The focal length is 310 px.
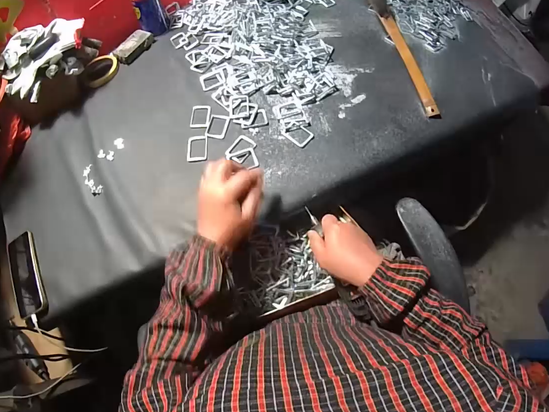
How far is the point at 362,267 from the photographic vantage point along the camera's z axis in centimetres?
38.4

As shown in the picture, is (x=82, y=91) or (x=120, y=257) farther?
(x=82, y=91)

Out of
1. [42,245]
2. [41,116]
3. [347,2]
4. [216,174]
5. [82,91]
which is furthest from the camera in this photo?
[347,2]

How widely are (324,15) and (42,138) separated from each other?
722 mm

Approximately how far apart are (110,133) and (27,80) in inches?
9.43

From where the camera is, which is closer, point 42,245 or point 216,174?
point 216,174

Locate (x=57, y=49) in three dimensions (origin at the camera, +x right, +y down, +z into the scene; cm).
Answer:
(-43.2, -31.6, 43.6)

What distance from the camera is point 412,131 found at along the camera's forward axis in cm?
53.4

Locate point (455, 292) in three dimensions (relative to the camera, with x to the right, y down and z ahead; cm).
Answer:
(33.7, 15.8, 48.1)

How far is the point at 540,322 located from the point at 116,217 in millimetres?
1804

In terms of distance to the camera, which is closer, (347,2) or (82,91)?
(82,91)

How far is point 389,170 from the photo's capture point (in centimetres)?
117.8

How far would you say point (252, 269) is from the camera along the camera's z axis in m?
0.499

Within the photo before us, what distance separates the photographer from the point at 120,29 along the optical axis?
57.0cm

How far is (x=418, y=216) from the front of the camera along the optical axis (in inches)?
20.19

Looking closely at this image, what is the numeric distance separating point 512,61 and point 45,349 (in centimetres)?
155.1

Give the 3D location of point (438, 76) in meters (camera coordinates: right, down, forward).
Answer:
(0.375, -0.303, 0.589)

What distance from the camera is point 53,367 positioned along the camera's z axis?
0.550m

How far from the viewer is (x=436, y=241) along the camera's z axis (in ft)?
1.634

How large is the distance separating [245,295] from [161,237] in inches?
6.68

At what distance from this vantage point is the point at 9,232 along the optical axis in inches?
18.11

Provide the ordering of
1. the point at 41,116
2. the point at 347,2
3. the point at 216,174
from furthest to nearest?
the point at 347,2 > the point at 41,116 > the point at 216,174

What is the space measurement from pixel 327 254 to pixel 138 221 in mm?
308
